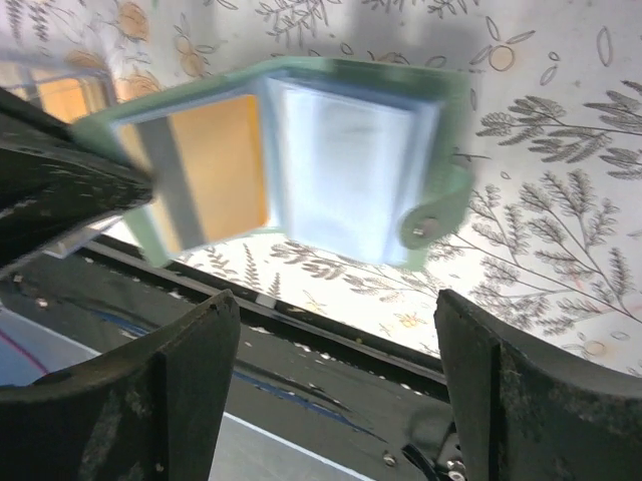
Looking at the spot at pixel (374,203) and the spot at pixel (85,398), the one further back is the spot at pixel (374,203).
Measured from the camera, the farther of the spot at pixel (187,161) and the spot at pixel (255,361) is the spot at pixel (255,361).
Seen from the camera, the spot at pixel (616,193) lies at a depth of 17.1 centimeters.
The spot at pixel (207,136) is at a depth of 17.8 centimeters.
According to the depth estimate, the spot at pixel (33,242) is 16.0 centimeters from the camera.
